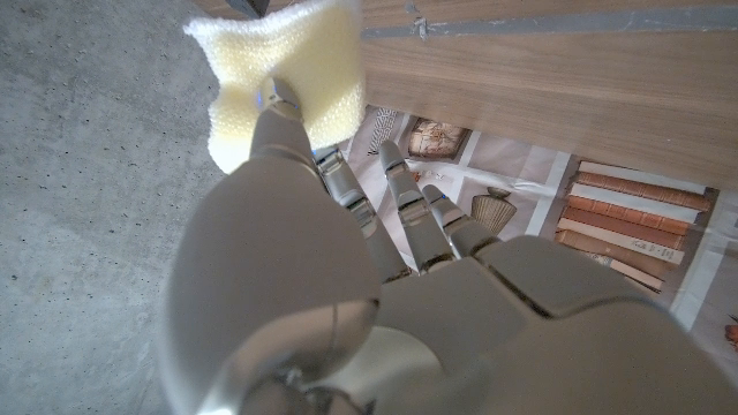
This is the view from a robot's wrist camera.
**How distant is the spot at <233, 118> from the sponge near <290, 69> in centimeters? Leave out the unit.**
3.6

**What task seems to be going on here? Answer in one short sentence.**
A robot hand is holding a pale yellow sponge, perhaps to wipe something or move it.

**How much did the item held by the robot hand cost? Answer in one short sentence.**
The photo can't show what it cost, so I can't tell.

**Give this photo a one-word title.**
Grip

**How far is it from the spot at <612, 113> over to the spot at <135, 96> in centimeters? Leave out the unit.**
92.0

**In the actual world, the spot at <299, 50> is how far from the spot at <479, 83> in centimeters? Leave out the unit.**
31.0

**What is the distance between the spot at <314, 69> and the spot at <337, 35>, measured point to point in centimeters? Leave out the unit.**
1.7

